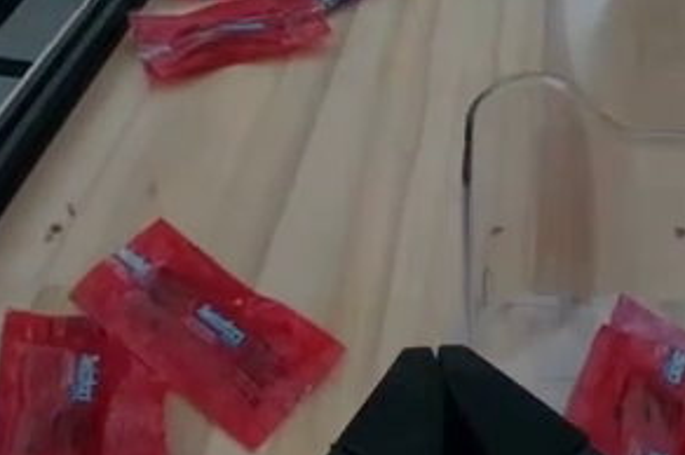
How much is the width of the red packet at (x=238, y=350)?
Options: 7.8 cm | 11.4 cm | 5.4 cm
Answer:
5.4 cm
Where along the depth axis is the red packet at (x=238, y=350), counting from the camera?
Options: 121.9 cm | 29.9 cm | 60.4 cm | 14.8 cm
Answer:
29.9 cm
